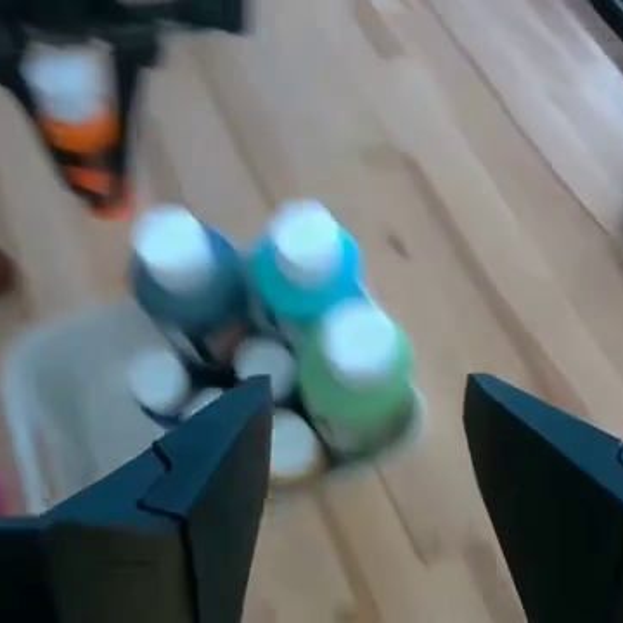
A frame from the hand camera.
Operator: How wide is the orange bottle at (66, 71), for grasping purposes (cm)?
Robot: My estimate is 3.5 cm.
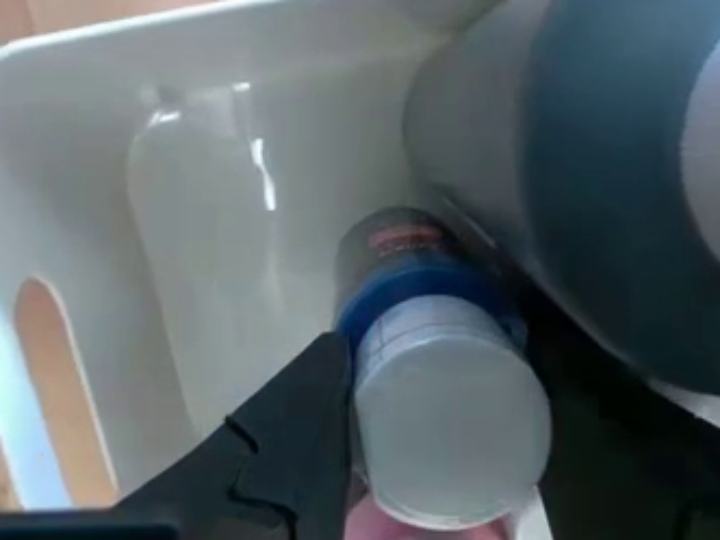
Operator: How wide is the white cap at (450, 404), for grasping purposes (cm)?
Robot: My estimate is 2.4 cm.
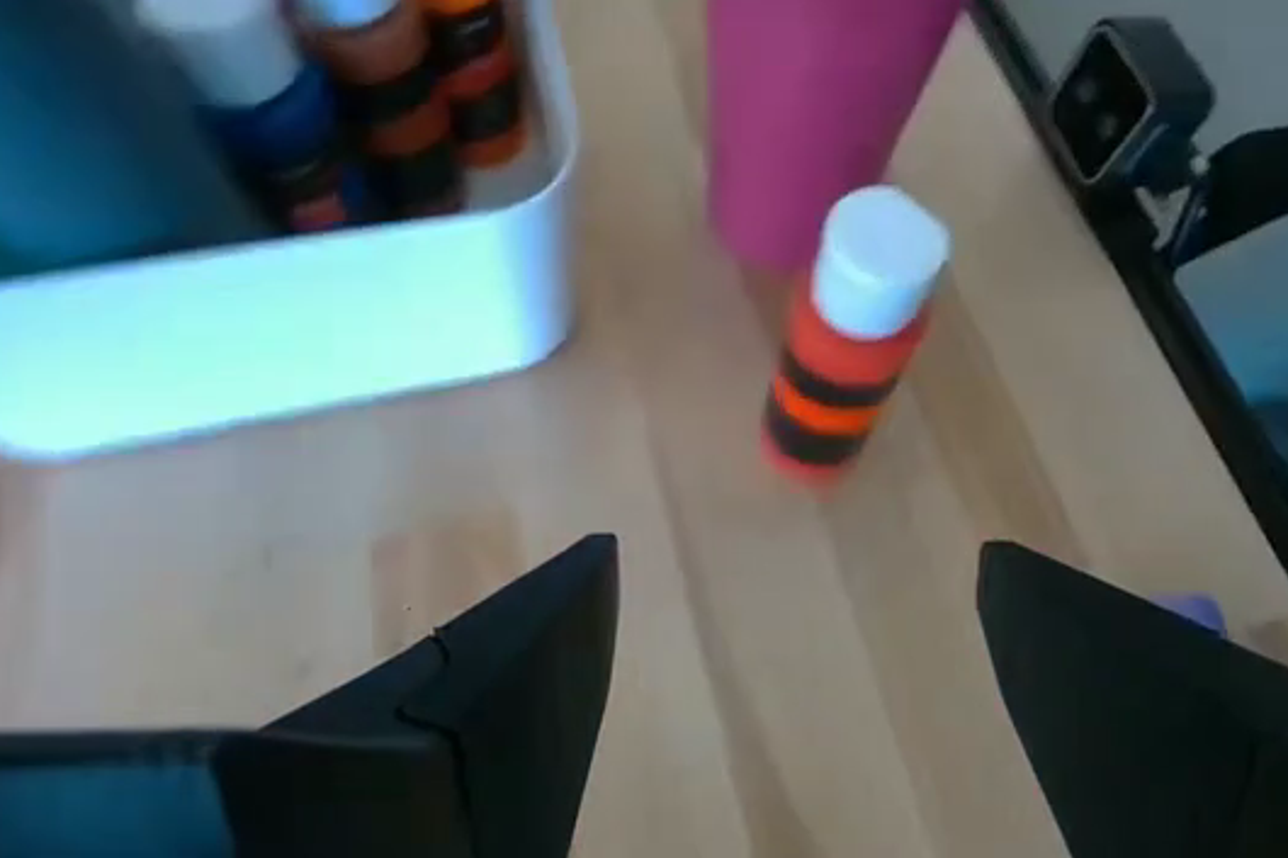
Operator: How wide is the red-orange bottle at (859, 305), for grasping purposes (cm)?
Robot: My estimate is 3.0 cm.
